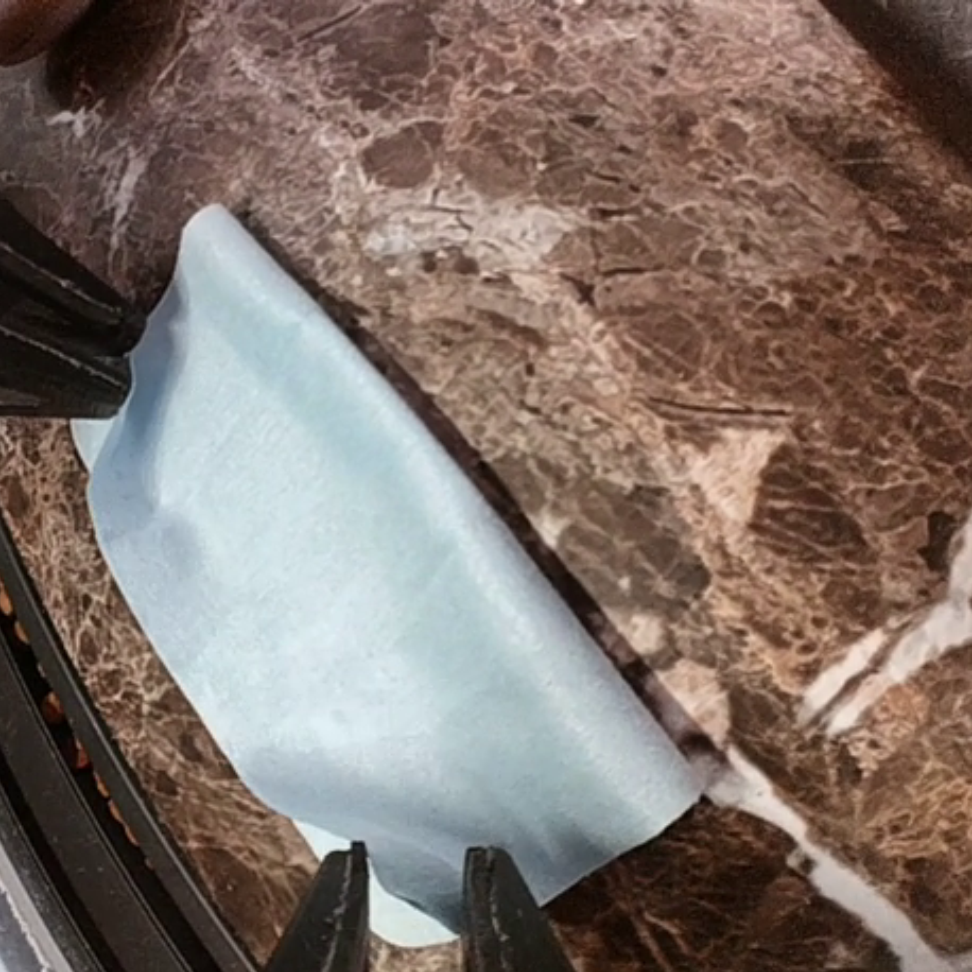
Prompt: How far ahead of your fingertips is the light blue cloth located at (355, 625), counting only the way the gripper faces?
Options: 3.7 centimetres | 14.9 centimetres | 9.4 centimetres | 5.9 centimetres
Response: 3.7 centimetres

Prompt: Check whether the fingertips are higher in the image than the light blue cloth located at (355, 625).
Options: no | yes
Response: no

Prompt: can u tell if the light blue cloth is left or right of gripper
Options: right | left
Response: left

